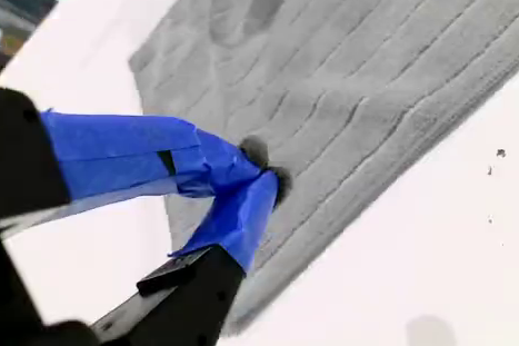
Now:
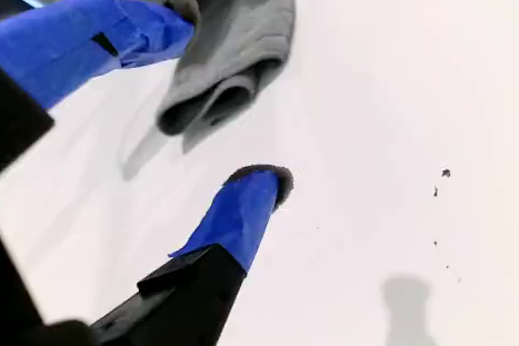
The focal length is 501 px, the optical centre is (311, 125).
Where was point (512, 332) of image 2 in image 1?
out of view
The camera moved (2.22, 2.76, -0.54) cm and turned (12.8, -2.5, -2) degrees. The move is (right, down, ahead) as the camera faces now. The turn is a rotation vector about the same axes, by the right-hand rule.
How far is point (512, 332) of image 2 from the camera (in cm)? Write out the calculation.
Match in image 1: out of view, so can't triangulate
Depth by eye ≈ 15.3 cm
